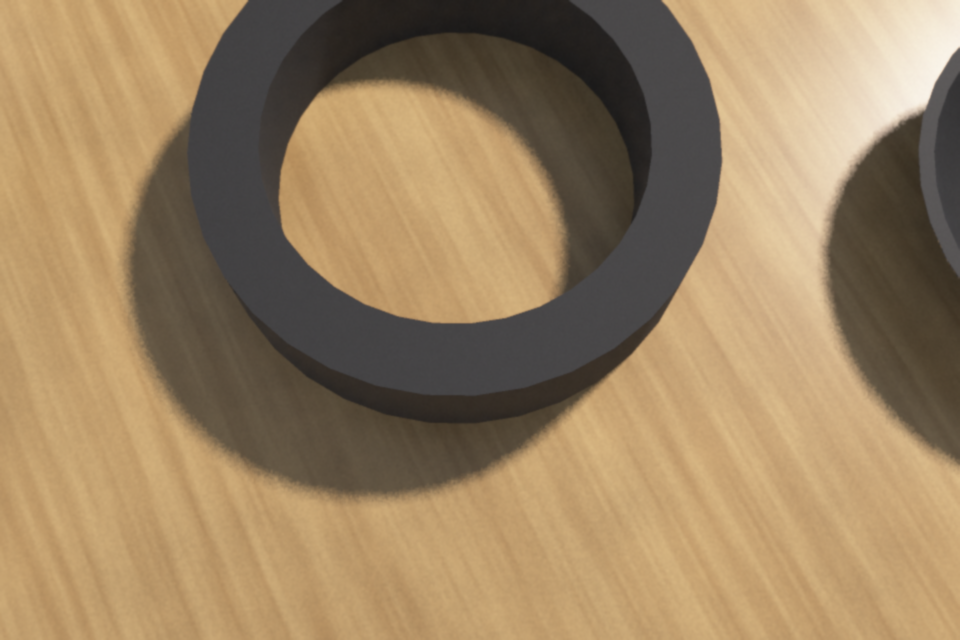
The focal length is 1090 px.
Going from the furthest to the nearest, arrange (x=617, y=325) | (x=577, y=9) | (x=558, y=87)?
(x=558, y=87) > (x=577, y=9) > (x=617, y=325)

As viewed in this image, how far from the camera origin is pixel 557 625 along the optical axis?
0.206m

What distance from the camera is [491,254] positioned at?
229mm

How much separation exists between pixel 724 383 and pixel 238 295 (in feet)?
0.321

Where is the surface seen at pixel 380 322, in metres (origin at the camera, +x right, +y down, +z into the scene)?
(-0.018, 0.000, 0.199)

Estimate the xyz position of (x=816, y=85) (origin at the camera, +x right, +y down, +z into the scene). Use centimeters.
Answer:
(7.5, -5.2, 24.1)

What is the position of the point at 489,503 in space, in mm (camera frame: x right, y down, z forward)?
(2, 36, 213)

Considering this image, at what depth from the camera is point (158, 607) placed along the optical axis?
20.6cm

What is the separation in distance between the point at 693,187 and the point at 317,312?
0.246 feet

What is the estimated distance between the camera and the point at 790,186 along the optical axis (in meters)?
0.234

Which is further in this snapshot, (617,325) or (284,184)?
(284,184)

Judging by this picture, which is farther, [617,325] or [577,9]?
[577,9]

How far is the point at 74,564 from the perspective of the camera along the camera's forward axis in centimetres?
20.9

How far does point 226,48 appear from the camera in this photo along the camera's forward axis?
0.707 feet

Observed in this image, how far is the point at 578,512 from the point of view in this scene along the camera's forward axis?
0.213 metres

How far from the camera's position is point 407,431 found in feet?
0.712

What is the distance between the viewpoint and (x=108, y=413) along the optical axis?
21.8cm

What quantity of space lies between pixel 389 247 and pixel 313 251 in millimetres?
16

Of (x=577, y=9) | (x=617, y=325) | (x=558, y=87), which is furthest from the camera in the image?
(x=558, y=87)

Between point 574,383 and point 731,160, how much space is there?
65 mm

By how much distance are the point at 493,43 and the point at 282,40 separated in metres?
0.051

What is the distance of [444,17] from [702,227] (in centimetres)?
7.7
